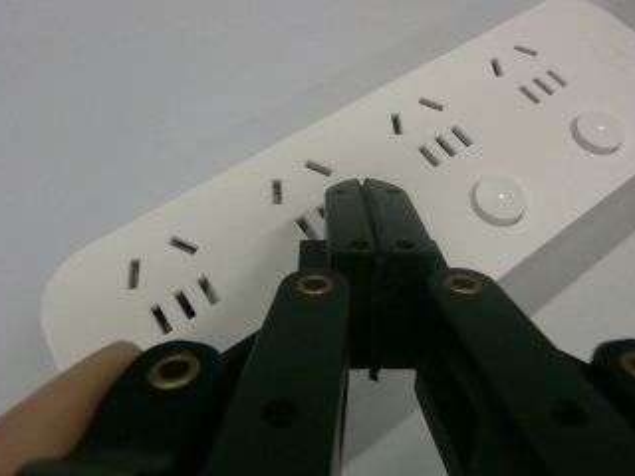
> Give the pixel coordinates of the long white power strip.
(449, 187)
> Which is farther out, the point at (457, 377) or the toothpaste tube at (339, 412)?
Not in this picture
